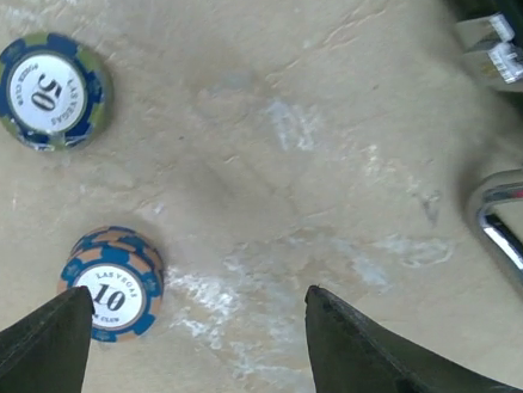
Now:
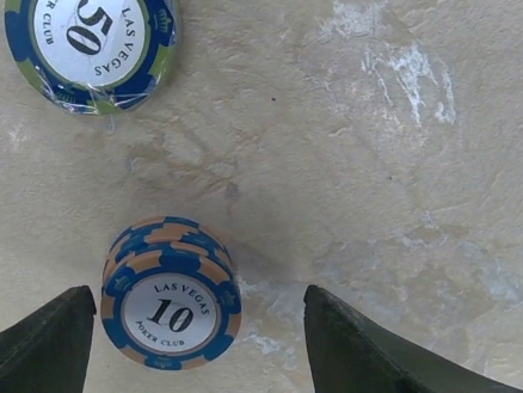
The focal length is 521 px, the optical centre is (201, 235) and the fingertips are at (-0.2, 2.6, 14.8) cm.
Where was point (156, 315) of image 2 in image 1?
[98, 296]
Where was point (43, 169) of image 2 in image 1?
[20, 193]
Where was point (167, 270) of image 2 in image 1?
[106, 261]
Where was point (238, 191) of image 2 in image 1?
[161, 206]
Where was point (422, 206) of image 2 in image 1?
[299, 212]
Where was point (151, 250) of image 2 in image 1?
[94, 246]
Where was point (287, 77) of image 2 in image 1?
[189, 122]
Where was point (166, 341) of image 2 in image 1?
[105, 317]
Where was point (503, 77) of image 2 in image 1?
[342, 117]
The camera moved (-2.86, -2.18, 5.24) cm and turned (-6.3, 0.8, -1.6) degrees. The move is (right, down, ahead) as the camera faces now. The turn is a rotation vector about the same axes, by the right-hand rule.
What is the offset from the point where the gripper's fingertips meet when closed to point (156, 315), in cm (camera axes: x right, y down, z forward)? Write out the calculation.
Match in image 1: (98, 296)
Lens distortion: small
With the camera's turn undone = (98, 296) rotated by (6.3, -0.8, 1.6) degrees = (90, 236)
Parallax in y = 236 - 315 = -79 px
Pixels from centre = 236 - 235 = 1 px
Depth = (focal length × move down - pixels from centre × move ahead) / parallax = (521 × (-2.18) - 1 × 5.24) / (-79) = (-1135.78 - 5.24) / (-79) = -1141.02 / (-79) = 14.4 cm
Right of the camera = (x - centre x) × depth / focal length = (156 - 201) × 14.4 / 521 = -1.2 cm
Down from the camera = (y - centre y) × depth / focal length = (315 - 235) × 14.4 / 521 = 2.2 cm
From the fingertips = (right, down, depth) - fingertips = (-1.2, 2.2, 14.4) - (-0.2, 2.6, 14.8) = (-1.0, -0.4, -0.4) cm
Would closing now pinch that exact spot? yes
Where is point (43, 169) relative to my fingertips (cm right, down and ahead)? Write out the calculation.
Match in image 1: (20, 193)
Lens distortion: small
With the camera's turn undone = (20, 193) rotated by (6.3, -0.8, 1.6) degrees = (11, 129)
Parallax in y = 129 - 169 = -40 px
Pixels from centre = 129 - 235 = -106 px
Depth = (focal length × move down - pixels from centre × move ahead) / parallax = (521 × (-2.18) - (-106) × 5.24) / (-40) = (-1135.78 - (-555.44)) / (-40) = -580.34 / (-40) = 14.5 cm
Right of the camera = (x - centre x) × depth / focal length = (43 - 201) × 14.5 / 521 = -4.4 cm
Down from the camera = (y - centre y) × depth / focal length = (169 - 235) × 14.5 / 521 = -1.8 cm
From the fingertips = (right, down, depth) - fingertips = (-4.4, -1.8, 14.5) - (-0.2, 2.6, 14.8) = (-4.2, -4.4, -0.3) cm
Would closing now pinch that exact spot? no
